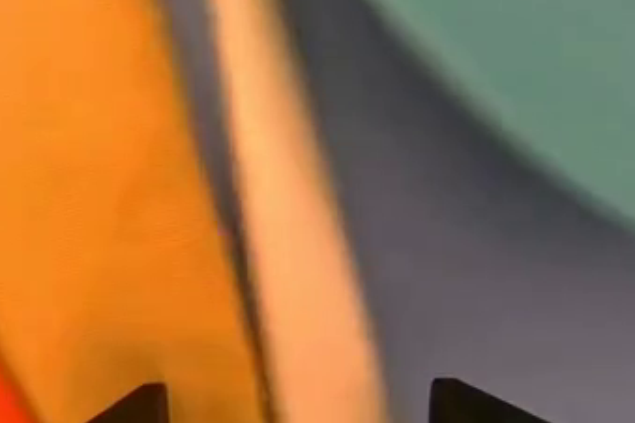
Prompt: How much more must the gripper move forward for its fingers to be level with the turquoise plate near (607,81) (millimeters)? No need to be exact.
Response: Roughly 17mm

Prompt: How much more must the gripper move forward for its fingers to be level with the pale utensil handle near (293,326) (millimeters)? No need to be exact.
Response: Roughly 9mm

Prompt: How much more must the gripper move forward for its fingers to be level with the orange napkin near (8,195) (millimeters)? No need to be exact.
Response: Roughly 12mm

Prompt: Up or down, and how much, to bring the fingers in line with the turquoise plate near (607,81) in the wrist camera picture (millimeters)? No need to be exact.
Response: 55mm up

